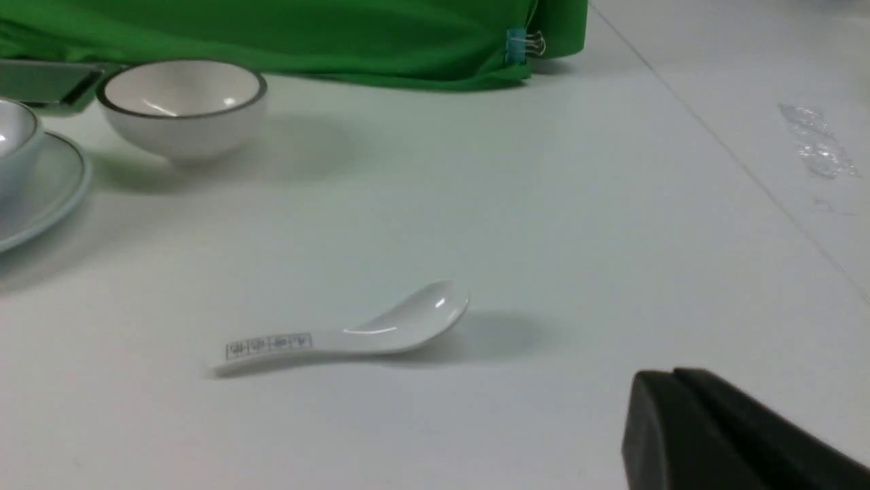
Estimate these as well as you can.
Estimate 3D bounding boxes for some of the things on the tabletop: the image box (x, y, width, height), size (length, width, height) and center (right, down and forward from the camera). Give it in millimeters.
- white spoon: [210, 281, 260, 94], [126, 26, 28], [-46, 44, 311] mm

